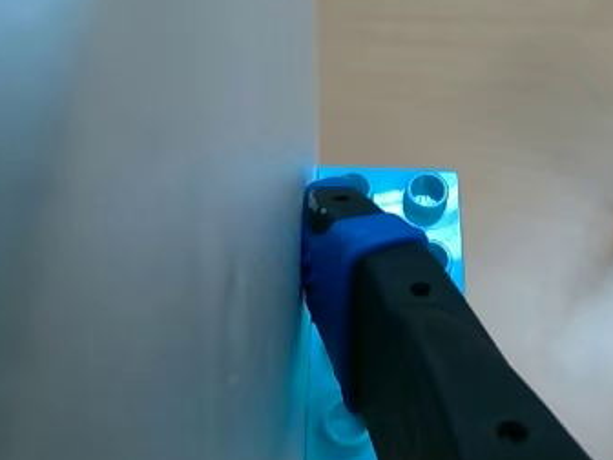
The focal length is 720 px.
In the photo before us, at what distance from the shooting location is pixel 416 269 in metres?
0.10

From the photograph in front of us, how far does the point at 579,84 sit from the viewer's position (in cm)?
30.9

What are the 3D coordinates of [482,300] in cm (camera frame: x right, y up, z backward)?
(6.6, -2.6, -26.7)

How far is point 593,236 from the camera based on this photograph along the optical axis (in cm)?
27.3

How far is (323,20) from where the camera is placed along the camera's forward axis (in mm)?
349

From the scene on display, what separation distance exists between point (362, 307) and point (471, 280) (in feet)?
0.58

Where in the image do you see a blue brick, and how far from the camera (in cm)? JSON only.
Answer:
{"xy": [440, 212], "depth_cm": 15.7}

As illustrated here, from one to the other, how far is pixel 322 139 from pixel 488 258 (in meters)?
0.09

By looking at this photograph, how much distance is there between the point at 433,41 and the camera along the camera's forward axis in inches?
13.11

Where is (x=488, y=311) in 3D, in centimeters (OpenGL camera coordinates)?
(6.8, -3.0, -26.5)

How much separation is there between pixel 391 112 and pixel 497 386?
0.824 ft

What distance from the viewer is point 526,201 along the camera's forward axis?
285 millimetres

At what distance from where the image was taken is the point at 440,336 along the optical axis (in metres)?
0.08

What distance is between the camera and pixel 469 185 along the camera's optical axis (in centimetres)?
29.3

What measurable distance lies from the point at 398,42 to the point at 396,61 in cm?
1.2
